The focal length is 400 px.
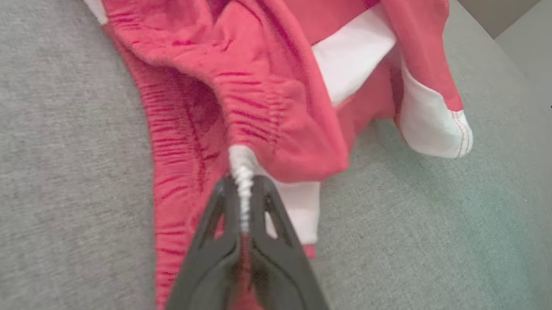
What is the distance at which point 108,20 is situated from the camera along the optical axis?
0.159 m

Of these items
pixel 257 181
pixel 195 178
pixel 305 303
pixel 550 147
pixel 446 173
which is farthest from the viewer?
pixel 550 147

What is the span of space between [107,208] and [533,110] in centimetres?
52.0

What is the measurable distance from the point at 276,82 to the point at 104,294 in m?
0.082

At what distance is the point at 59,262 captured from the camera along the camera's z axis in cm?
11.0

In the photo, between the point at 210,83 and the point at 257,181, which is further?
the point at 210,83

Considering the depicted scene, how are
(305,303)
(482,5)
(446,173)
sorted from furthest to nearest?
(482,5), (446,173), (305,303)

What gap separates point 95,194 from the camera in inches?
4.95

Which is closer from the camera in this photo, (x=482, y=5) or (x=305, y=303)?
(x=305, y=303)

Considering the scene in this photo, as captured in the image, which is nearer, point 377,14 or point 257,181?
point 257,181

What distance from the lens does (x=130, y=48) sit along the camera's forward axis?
15.4 cm

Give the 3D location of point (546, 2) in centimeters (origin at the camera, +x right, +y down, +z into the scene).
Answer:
(62.1, -35.1, 93.6)

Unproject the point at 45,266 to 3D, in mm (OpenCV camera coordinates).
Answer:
(-66, 32, 108)

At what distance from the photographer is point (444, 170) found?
0.891ft

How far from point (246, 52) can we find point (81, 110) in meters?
0.064

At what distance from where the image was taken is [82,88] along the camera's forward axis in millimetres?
143

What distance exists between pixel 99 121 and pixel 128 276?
0.188 feet

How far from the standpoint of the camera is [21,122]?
12.3 centimetres

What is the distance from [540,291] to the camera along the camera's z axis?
29.0cm

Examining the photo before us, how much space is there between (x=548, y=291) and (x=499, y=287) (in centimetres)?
7.8

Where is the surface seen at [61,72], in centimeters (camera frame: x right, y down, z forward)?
(-8.1, -3.1, 14.1)

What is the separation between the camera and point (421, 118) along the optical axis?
0.683 ft

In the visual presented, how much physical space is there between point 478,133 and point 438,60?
17.0cm
